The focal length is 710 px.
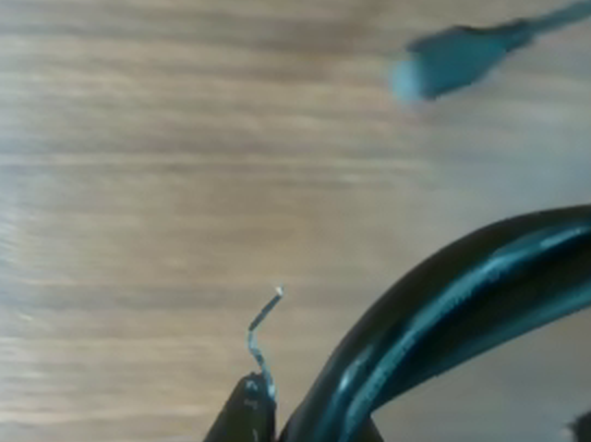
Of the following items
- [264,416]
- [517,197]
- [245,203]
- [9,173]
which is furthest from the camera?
[517,197]

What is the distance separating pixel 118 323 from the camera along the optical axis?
0.267 m

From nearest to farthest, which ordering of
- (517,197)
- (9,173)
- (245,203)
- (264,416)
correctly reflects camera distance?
(264,416), (9,173), (245,203), (517,197)

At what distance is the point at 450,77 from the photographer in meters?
0.292

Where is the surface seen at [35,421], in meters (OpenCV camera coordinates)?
(-0.094, 0.073, 0.263)

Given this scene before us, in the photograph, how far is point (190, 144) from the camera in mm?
269

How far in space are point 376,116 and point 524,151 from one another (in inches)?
2.73

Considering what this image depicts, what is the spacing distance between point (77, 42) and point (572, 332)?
0.239 m

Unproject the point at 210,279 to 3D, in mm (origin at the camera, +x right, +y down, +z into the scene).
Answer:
(-33, 22, 275)

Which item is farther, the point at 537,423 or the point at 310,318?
the point at 537,423

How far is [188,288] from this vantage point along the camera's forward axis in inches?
10.74

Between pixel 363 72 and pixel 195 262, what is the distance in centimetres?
10.1

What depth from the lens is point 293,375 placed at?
11.24 inches

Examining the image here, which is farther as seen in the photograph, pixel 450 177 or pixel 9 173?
pixel 450 177

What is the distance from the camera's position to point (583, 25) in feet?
1.004

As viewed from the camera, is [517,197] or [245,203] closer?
[245,203]

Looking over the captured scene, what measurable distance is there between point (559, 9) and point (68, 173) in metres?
0.217

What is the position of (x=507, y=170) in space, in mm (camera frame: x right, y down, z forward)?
(91, -22, 302)

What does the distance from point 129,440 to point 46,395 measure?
1.39 inches

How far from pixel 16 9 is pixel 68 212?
76 millimetres

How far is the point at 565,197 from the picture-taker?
0.309 metres

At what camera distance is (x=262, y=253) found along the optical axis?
27.9cm

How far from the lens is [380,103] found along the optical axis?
28.6 centimetres
